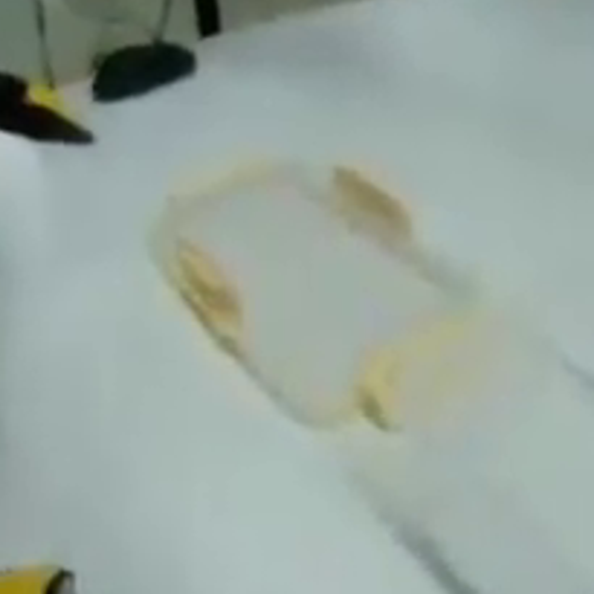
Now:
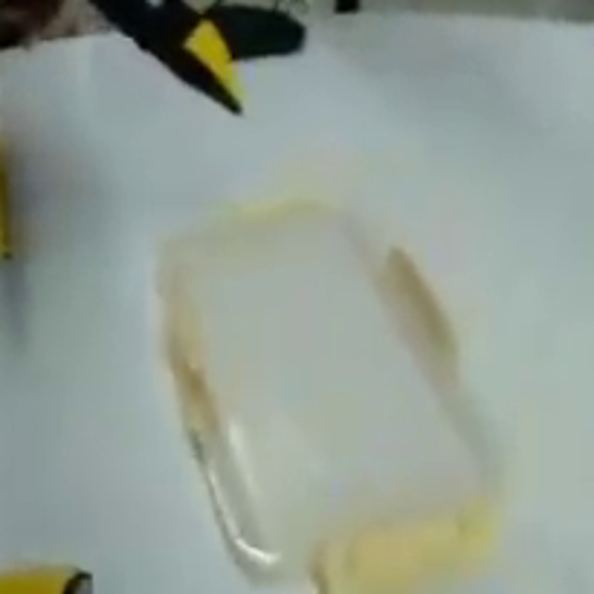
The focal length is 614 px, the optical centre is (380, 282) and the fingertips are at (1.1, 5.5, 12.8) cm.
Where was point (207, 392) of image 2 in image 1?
[234, 303]
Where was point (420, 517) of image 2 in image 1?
[431, 347]
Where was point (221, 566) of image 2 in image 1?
[281, 425]
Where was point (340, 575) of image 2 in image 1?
[388, 403]
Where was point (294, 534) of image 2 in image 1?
[335, 388]
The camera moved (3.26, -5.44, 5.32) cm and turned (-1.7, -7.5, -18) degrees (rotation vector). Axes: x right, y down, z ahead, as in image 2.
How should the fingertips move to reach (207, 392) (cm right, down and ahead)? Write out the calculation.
Match in image 1: (234, 303)
Lens distortion: small
Without the rotation = (234, 303) rotated by (1.7, 7.5, 18) degrees = (319, 252)
Parallax in y = 252 - 392 = -140 px
Pixels from centre = 252 - 282 = -30 px
Depth = (focal length * move down - pixels from centre * move ahead) / parallax = (614 * (-5.44) - (-30) * 5.32) / (-140) = (-3340.16 - (-159.6)) / (-140) = -3180.56 / (-140) = 22.7 cm
Right of the camera ≈ -6.7 cm
Down from the camera ≈ 4.2 cm
Offset = (right, down, depth) - fingertips = (-6.7, 4.2, 22.7) - (1.1, 5.5, 12.8) = (-7.8, -1.3, 9.9) cm
Between the fingers? no
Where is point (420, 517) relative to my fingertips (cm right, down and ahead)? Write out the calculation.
Match in image 1: (431, 347)
Lens distortion: too large to triangulate
Depth ≈ 21.0 cm
Right of the camera ≈ 1.5 cm
Down from the camera ≈ 8.5 cm
Offset = (right, down, depth) - fingertips = (1.5, 8.5, 21.0) - (1.1, 5.5, 12.8) = (0.4, 3.0, 8.2) cm
Between the fingers? no
